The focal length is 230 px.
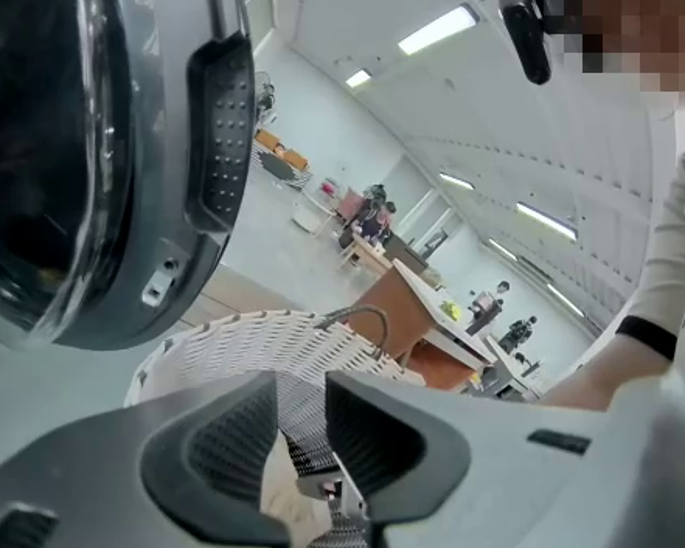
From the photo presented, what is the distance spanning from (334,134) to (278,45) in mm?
2397

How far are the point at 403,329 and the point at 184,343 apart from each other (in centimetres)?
84.2

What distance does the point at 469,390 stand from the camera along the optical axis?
5.803 feet

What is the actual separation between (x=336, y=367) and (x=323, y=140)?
5836 millimetres

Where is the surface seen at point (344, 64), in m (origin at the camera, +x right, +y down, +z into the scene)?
(0.193, -4.254, 3.792)

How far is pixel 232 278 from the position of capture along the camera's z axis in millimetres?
1166

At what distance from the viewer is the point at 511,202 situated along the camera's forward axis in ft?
14.579

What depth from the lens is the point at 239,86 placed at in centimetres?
11.2

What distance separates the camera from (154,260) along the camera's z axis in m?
0.125

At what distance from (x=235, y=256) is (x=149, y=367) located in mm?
1603

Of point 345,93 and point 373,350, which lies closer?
point 373,350

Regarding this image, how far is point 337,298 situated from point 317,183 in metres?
4.263

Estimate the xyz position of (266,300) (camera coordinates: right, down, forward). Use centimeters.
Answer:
(-41.6, 15.0, 124.3)

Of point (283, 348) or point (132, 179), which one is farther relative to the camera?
point (283, 348)

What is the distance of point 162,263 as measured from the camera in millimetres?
129

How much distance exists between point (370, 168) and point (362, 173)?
24.2 cm

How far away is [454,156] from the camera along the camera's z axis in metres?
4.637

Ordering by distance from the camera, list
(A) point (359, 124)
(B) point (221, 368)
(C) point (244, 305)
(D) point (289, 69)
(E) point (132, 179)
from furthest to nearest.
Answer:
1. (A) point (359, 124)
2. (D) point (289, 69)
3. (C) point (244, 305)
4. (B) point (221, 368)
5. (E) point (132, 179)

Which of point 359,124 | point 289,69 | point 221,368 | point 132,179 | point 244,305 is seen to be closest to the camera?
point 132,179

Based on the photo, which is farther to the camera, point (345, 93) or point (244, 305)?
point (345, 93)

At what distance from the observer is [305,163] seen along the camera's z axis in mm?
5270

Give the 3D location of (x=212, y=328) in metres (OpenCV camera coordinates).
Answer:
(-0.128, 0.057, 0.209)

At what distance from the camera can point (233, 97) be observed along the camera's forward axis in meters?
0.114
